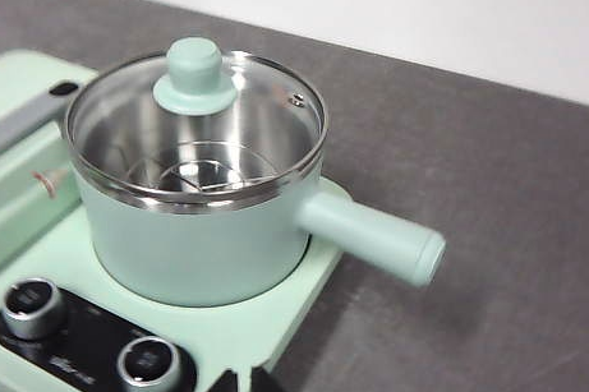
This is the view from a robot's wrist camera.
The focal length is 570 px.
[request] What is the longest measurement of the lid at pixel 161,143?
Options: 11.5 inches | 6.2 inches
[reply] 6.2 inches
